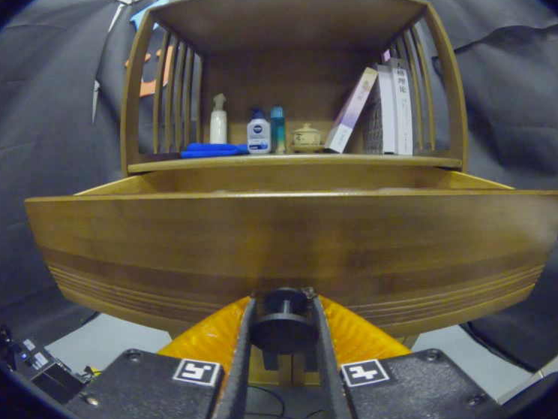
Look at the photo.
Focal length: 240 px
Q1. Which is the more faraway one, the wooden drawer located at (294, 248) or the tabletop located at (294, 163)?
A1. The tabletop.

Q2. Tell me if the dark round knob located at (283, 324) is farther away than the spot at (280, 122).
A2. No.

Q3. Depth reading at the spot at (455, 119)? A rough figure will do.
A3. ~27 centimeters.

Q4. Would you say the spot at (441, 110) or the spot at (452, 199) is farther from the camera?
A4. The spot at (441, 110).

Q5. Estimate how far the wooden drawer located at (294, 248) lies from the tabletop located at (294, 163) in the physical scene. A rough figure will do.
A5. ~20 centimeters.

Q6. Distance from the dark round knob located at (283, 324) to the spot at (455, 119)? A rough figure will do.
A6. ~39 centimeters.

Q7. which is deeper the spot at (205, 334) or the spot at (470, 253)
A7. The spot at (470, 253).

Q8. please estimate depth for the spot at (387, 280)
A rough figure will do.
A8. ~14 centimeters.

